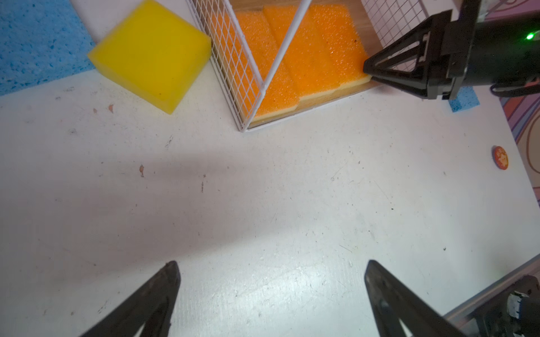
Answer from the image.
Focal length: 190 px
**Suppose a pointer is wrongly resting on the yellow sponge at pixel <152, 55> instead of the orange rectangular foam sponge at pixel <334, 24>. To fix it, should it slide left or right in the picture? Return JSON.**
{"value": "right"}

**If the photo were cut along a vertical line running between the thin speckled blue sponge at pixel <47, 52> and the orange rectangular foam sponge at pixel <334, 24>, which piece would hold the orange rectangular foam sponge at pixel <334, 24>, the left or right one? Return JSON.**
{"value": "right"}

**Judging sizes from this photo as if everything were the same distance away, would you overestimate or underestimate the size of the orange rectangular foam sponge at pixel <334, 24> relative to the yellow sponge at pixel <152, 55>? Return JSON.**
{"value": "underestimate"}

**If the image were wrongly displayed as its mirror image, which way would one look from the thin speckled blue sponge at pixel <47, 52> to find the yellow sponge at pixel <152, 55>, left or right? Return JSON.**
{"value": "left"}

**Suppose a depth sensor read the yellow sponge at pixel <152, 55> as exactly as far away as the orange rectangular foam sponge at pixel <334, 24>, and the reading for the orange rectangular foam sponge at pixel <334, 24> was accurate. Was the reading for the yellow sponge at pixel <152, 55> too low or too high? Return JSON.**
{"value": "too high"}

